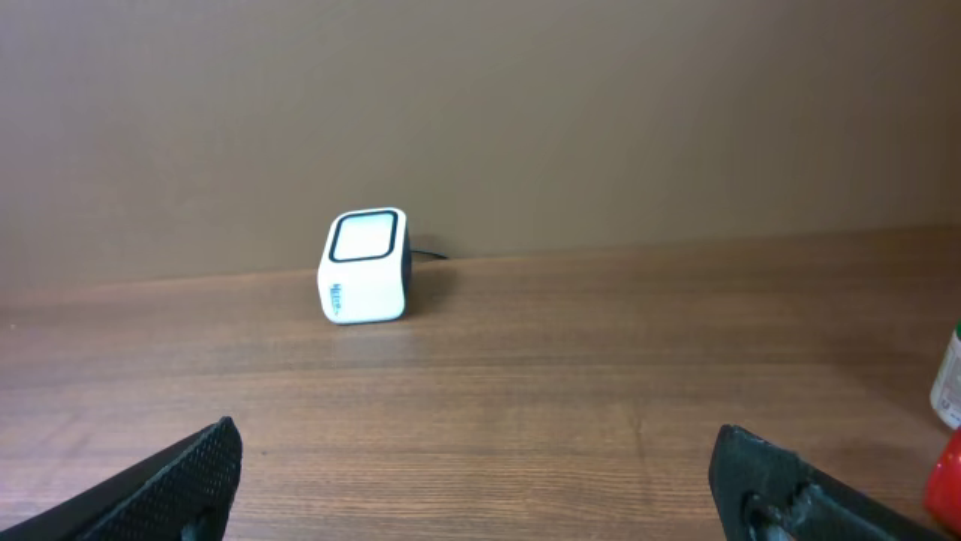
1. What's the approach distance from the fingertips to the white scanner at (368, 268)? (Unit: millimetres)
Roughly 383 millimetres.
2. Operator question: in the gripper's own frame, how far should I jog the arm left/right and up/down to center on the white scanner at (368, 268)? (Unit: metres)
0.113 metres left, then 0.136 metres down.
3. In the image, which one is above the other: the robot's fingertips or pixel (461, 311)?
Pixel (461, 311).
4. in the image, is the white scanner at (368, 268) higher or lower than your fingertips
Higher.
